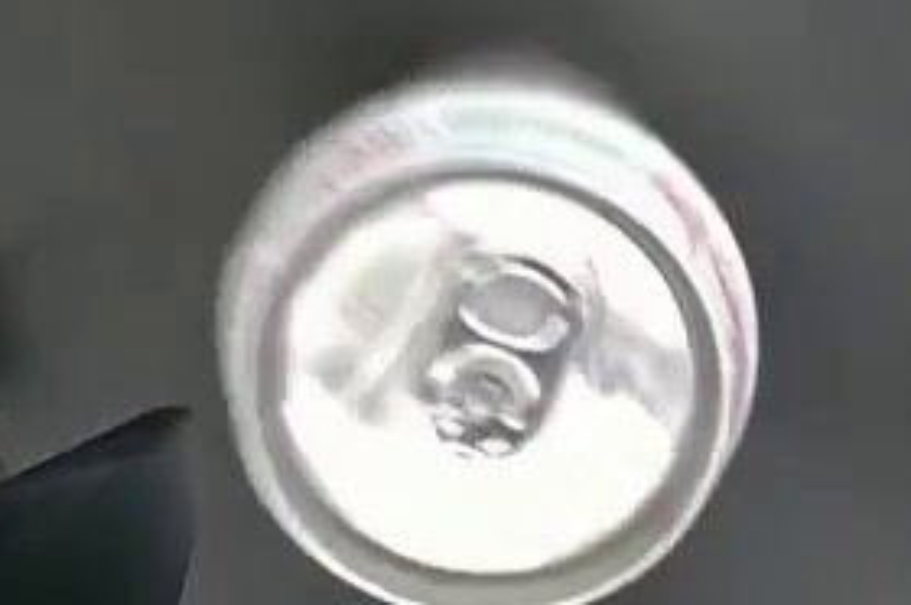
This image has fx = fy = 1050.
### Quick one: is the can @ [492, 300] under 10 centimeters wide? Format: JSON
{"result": true}

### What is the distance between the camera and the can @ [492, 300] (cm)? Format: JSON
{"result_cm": 13}

